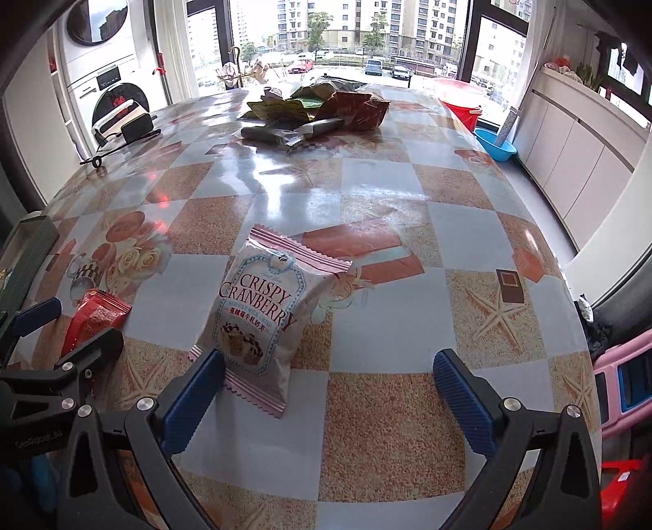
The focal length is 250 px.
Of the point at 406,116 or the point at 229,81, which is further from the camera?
the point at 229,81

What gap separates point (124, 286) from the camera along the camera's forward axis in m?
0.137

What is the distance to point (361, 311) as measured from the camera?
0.128m

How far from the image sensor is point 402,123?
27.9 centimetres

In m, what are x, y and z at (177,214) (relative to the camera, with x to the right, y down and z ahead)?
(-0.125, -0.053, 0.176)

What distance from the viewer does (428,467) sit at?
82 mm

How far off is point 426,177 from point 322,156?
9.8 cm

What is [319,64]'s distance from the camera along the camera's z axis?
1.897 m

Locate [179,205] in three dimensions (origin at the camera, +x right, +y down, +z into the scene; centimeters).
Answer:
(-12.8, -6.3, 18.3)

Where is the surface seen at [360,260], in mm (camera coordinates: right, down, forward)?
(19, -11, 147)

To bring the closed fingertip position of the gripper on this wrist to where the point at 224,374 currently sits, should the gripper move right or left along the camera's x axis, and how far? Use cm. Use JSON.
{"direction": "left", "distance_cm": 5.1}

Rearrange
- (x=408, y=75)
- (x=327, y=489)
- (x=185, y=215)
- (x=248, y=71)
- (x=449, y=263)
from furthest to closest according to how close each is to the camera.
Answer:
(x=408, y=75) > (x=248, y=71) > (x=185, y=215) > (x=449, y=263) > (x=327, y=489)

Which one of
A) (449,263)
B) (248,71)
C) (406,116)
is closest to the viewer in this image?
(449,263)

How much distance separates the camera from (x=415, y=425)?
0.310ft

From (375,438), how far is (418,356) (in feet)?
0.147

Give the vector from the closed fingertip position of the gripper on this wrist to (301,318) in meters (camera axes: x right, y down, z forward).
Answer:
(-0.012, -0.020, -0.024)

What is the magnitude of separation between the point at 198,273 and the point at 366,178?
5.80 inches

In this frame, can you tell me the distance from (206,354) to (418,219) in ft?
0.512

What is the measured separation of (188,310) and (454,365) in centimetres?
13.9

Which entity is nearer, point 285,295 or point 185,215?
point 285,295

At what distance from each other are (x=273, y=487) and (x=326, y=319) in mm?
87

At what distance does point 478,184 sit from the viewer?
7.75 inches

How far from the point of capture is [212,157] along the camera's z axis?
0.229m

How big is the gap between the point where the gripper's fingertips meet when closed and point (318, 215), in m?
0.089

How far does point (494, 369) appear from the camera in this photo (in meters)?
0.106

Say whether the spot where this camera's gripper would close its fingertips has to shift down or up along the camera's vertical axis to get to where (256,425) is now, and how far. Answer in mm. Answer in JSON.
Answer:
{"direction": "down", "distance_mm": 29}

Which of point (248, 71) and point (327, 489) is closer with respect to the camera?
point (327, 489)
